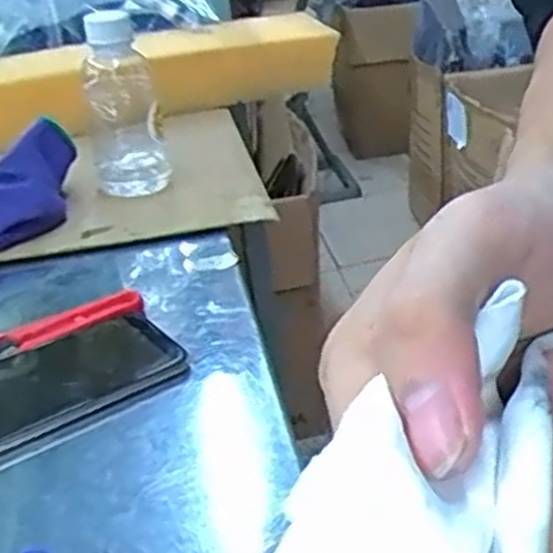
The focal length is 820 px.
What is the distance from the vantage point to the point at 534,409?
0.151m

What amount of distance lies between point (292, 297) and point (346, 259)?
2.685ft

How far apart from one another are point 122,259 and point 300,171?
2.969 ft

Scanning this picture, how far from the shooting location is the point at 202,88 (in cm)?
80.9

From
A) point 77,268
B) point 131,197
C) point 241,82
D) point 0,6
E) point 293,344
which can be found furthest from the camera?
point 293,344

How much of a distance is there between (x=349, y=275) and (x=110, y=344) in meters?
1.656

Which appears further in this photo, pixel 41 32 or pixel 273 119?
pixel 273 119

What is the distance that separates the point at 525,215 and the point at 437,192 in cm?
180.3

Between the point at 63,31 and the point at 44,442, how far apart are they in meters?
0.630

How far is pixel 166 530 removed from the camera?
33.6 cm

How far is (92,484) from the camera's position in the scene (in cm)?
36.7

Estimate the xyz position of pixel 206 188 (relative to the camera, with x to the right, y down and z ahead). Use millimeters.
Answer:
(-53, -67, 643)

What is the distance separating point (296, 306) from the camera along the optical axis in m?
1.328

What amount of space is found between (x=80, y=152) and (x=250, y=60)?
236 millimetres

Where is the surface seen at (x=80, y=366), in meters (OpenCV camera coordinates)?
(-0.101, 0.047, 0.438)

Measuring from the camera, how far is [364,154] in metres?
2.620

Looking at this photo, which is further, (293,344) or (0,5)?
(293,344)

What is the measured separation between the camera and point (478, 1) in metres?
2.102

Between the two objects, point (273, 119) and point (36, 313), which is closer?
point (36, 313)

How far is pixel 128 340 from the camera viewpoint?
1.494ft

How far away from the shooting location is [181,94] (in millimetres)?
788

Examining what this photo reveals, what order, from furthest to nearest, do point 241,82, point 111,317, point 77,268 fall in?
point 241,82 → point 77,268 → point 111,317

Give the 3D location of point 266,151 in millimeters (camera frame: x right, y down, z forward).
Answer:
(-14, -205, 1366)
